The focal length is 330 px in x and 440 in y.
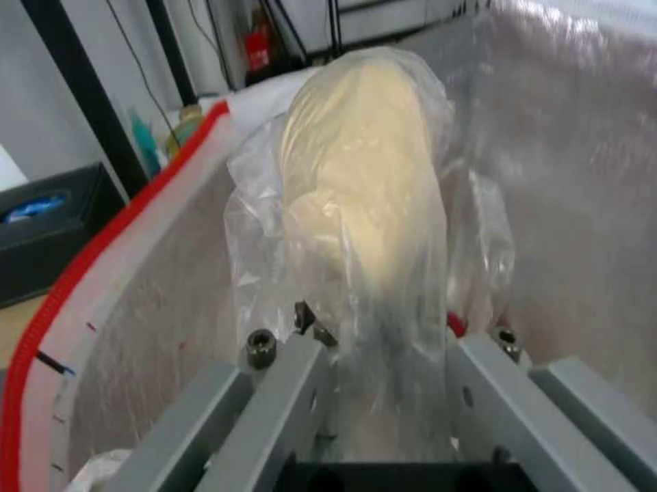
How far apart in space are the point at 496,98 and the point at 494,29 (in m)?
0.038

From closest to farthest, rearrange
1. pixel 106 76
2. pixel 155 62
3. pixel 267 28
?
pixel 106 76
pixel 155 62
pixel 267 28

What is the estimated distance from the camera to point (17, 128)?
0.616 metres

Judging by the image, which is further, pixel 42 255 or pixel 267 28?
pixel 267 28

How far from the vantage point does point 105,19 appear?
87.4 centimetres

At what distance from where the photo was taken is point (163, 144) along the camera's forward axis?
0.956 m

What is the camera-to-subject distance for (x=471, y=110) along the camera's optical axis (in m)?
0.276

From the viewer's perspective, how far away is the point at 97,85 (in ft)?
2.186

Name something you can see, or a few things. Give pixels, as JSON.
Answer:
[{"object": "wad", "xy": [363, 191]}]

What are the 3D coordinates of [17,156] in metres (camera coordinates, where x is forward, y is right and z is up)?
(0.610, -0.582, 0.127)

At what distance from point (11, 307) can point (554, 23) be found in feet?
2.635

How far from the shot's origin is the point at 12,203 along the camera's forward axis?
56.3cm

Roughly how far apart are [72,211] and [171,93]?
0.762 metres

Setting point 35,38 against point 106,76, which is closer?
point 35,38

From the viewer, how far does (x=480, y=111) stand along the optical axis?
271 mm

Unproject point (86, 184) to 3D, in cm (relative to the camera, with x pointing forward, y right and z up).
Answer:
(57.3, -42.6, 8.3)

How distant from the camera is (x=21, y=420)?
0.147 metres

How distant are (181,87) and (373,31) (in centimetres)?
199.8
